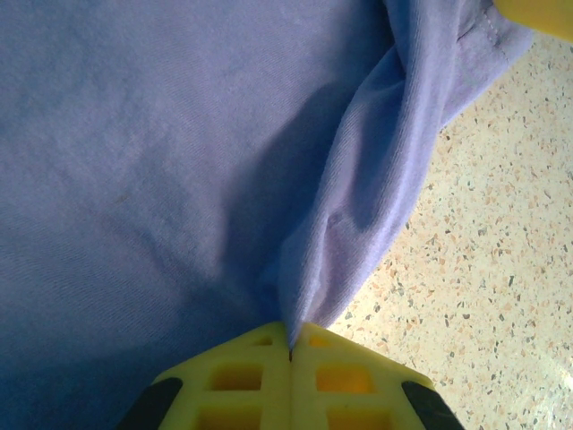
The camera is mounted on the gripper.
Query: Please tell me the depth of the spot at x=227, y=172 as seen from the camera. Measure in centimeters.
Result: ~10.2 cm
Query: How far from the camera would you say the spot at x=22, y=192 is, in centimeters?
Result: ~8.0 cm
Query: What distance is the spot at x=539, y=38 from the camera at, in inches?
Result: ~7.4 in
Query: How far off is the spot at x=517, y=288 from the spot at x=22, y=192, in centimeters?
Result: ~18.9 cm
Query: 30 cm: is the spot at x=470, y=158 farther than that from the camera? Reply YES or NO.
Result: NO
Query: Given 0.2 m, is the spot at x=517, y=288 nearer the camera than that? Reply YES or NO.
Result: YES
